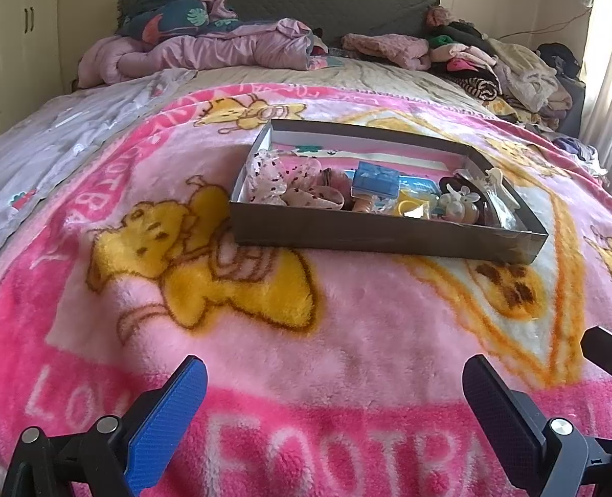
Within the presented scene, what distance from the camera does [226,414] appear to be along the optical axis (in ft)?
0.494

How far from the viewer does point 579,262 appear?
269 mm

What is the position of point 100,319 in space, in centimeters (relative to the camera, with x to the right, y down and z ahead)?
(-15.6, 4.9, 19.7)

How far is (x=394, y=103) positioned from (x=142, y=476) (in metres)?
0.820

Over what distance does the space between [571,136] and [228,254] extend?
206.2 centimetres

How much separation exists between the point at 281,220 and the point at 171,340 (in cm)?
12.3

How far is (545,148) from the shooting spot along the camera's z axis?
60.3 cm

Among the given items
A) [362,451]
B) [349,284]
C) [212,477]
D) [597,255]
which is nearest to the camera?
[212,477]

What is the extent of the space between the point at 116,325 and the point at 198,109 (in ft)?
1.643

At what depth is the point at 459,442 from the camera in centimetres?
14.8

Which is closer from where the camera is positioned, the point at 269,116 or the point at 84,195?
the point at 84,195

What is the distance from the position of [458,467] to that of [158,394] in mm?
169

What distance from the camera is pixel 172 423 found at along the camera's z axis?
3.21 inches

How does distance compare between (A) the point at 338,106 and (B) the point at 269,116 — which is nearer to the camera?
(B) the point at 269,116

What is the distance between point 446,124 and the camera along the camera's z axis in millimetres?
626

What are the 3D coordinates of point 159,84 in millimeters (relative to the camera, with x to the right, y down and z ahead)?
(-481, -539, 846)

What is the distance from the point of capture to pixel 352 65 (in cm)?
132.2

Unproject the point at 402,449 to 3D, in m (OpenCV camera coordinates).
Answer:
(0.054, 0.115, 0.148)

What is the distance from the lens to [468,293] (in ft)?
0.764

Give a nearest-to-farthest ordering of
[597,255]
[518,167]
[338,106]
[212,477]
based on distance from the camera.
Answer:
[212,477] → [597,255] → [518,167] → [338,106]

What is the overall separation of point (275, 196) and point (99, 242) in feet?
0.537

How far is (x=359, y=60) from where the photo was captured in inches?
59.43
